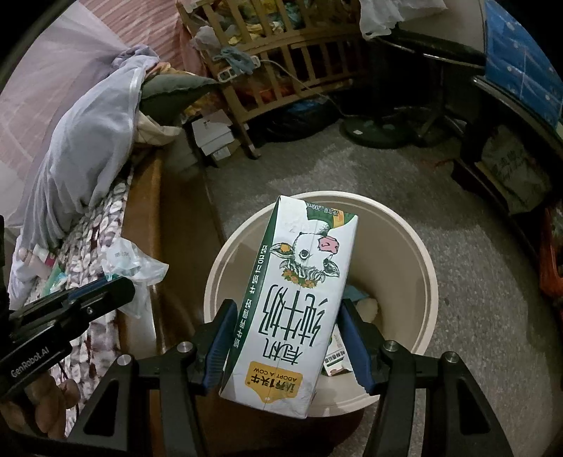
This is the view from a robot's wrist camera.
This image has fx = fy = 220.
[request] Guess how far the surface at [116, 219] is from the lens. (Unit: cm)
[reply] approx. 26.3 cm
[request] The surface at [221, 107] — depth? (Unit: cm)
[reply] approx. 102.1 cm
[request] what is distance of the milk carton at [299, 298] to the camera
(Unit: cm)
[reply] approx. 10.1 cm
